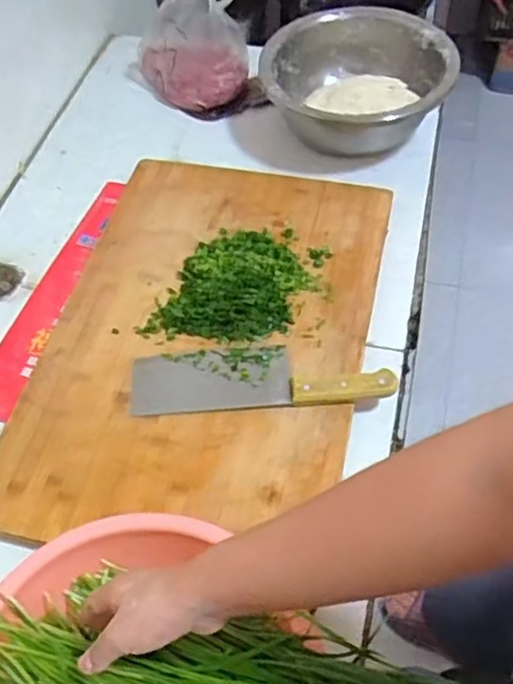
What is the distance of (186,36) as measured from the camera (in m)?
1.075

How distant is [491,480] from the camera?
317 mm

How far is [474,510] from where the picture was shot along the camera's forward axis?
32.4 cm

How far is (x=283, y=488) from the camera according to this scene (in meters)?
0.666

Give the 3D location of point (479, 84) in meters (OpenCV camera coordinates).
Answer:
(0.767, -0.888, 2.310)

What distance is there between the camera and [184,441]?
27.28 inches

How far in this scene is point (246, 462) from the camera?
0.685m

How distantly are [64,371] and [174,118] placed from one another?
0.547 metres

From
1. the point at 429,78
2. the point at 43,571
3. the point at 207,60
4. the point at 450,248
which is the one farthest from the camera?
the point at 450,248

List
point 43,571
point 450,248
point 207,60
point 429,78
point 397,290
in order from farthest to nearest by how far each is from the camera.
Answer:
point 450,248, point 207,60, point 429,78, point 397,290, point 43,571

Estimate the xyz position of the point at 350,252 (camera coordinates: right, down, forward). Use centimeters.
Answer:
(12.1, -11.6, 85.5)

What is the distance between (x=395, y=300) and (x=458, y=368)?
2.633ft

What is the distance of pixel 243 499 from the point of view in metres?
0.654

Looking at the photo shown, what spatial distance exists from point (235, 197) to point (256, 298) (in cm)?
19.5

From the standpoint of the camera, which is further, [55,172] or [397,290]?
[55,172]

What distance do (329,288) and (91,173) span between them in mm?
453

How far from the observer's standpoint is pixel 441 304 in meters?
1.710

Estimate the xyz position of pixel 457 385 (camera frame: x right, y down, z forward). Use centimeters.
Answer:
(46.4, 10.1, 153.3)

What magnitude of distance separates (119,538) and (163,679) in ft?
0.420

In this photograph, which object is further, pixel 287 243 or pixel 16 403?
pixel 287 243

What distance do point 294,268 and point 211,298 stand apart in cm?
11.9

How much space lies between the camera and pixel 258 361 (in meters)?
0.751
